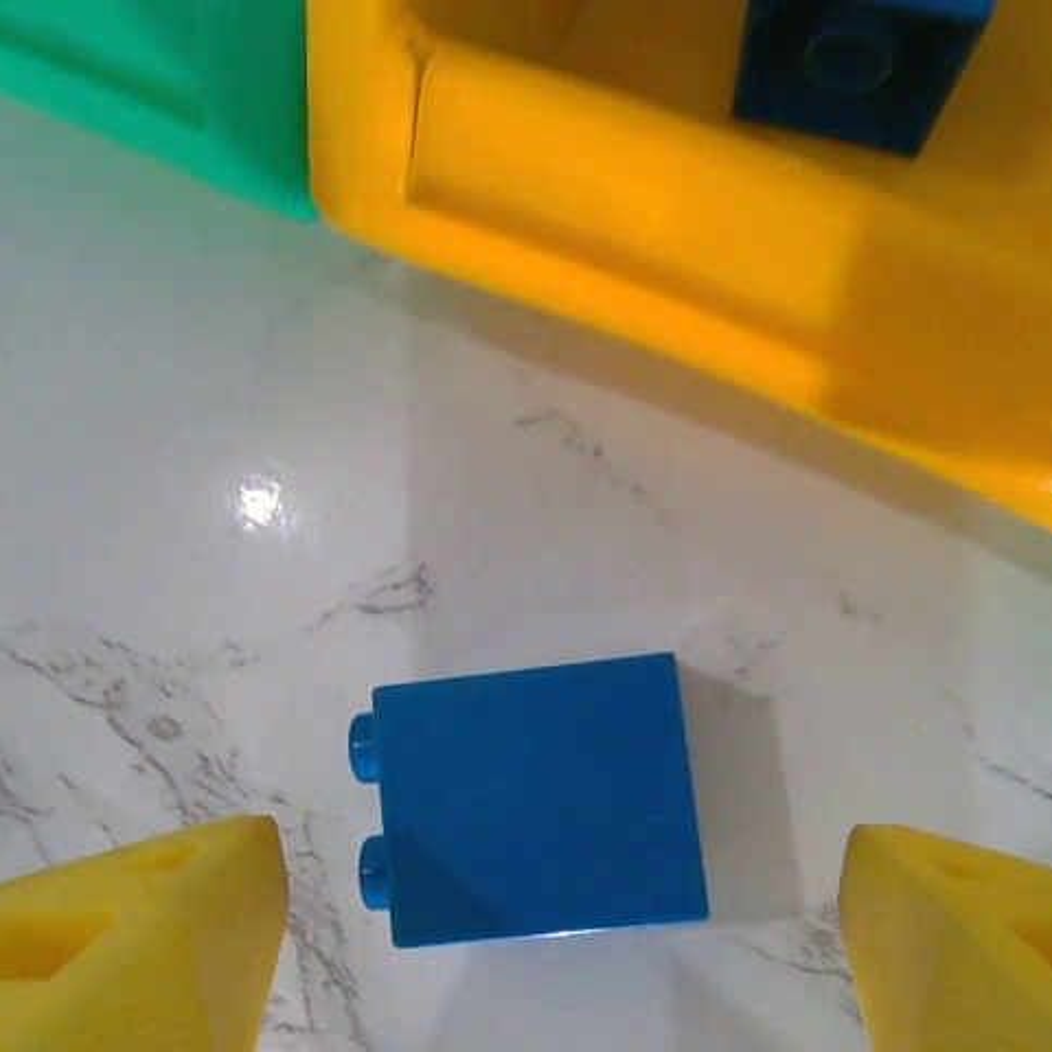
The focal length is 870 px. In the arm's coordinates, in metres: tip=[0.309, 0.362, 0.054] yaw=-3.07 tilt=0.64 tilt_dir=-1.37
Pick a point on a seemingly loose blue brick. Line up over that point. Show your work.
Seemingly loose blue brick: pixel (540, 801)
Going straight down, the gripper lands at: (572, 851)
Offset right in the image: about -0.004 m
Offset up in the image: about 0.005 m
Image right, in the arm's axes = (cos(yaw), sin(yaw)) = (cos(-3.07), sin(-3.07)) = (-0.997, -0.072)
Image up, in the arm's axes = (-sin(yaw), cos(yaw)) = (0.072, -0.997)
Move = offset right * image right + offset up * image up = -0.004 * (-0.997, -0.072) + 0.005 * (0.072, -0.997) = (0.004, -0.005) m
Goal = tip + move = (0.309, 0.362) + (0.004, -0.005) = (0.313, 0.357) m
Distance to move = sqrt(0.004^2 + (-0.005)^2) = 0.006 m
Lined up before the move (within 0.02 m)? 0.006 < 0.02, so yes
